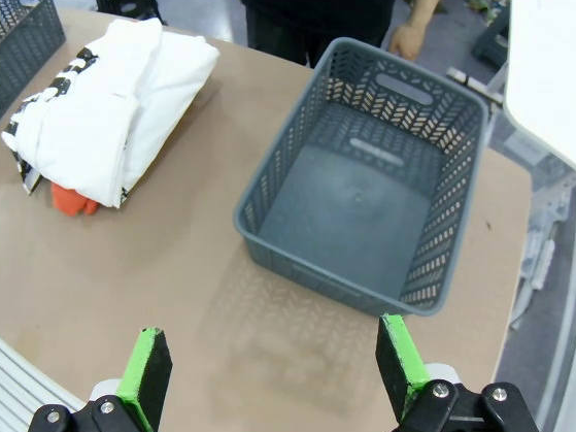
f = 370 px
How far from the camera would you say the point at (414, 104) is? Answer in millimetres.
Looks like 500 millimetres.
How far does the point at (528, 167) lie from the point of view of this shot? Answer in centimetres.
164.7 centimetres.
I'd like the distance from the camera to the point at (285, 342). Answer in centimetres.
Looks like 43.3 centimetres.
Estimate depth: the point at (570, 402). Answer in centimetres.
Close to 110.2 centimetres.
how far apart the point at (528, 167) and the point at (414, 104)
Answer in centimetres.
I get 156.0 centimetres.
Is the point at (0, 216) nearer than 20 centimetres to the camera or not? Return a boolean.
False
